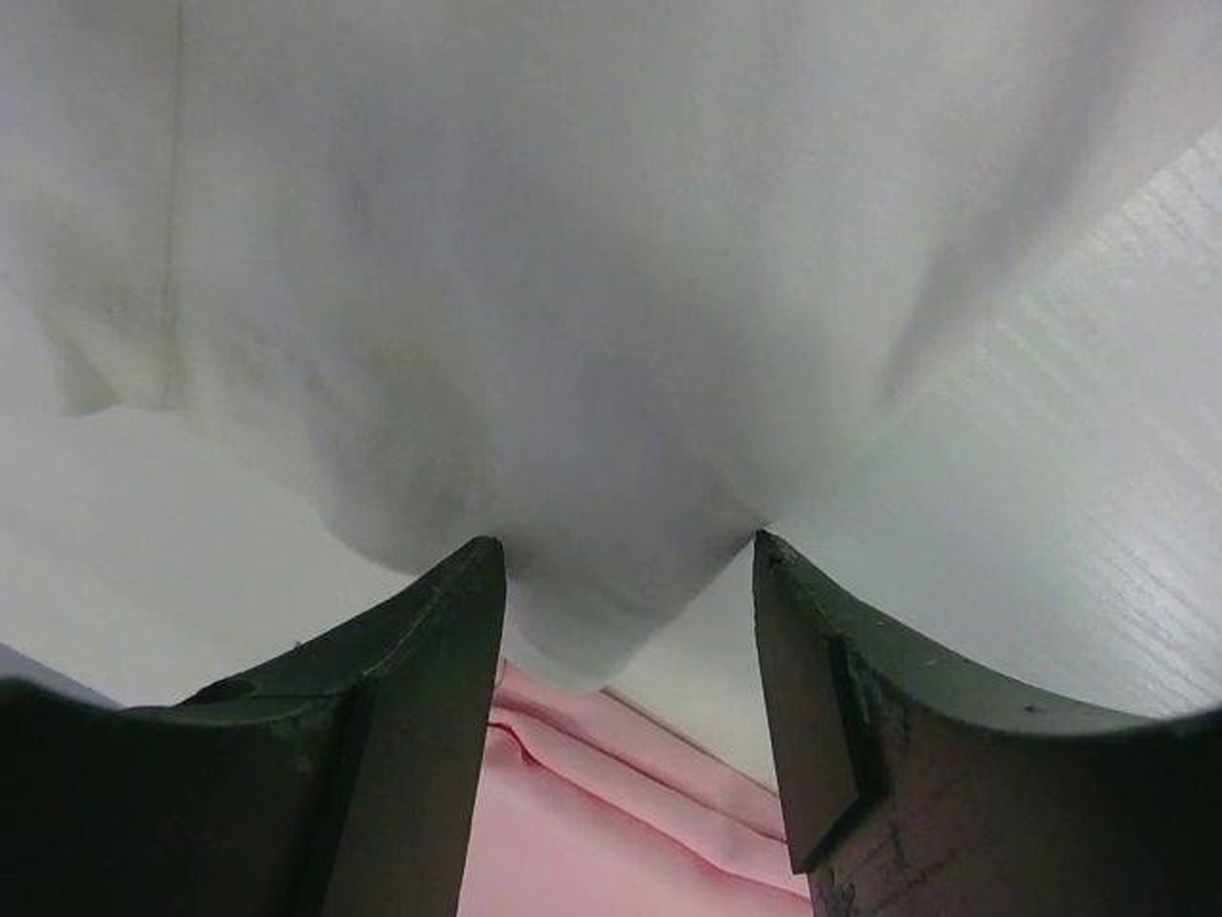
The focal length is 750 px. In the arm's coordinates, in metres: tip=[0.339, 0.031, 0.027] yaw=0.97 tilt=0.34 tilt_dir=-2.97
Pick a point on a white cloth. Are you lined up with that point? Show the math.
White cloth: pixel (579, 281)
Where the gripper would land: (637, 525)
Gap right in the picture ≈ -0.009 m
Gap up in the picture ≈ 0.053 m
Picture right, in the arm's axes = (cos(yaw), sin(yaw)) = (cos(0.97), sin(0.97)) = (0.565, 0.825)
Picture up, in the arm's axes = (-sin(yaw), cos(yaw)) = (-0.825, 0.565)
Move = gap right · picture right + gap up · picture up = -0.009 · (0.565, 0.825) + 0.053 · (-0.825, 0.565) = (-0.049, 0.023) m
Goal = tip + move = (0.339, 0.031) + (-0.049, 0.023) = (0.290, 0.054) m
Length of the move = √((-0.049)² + 0.023²) = 0.054 m
Lined up (within 0.02 m)? 0.054 ≥ 0.02, so no
